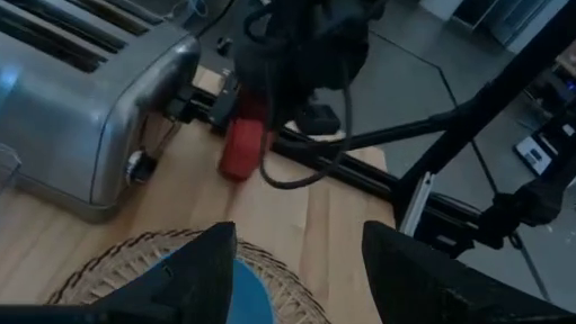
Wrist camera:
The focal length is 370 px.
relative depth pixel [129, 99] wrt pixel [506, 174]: -3.11 m
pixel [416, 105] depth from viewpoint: 3.74 m
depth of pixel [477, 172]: 3.25 m
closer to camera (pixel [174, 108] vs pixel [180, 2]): pixel [174, 108]
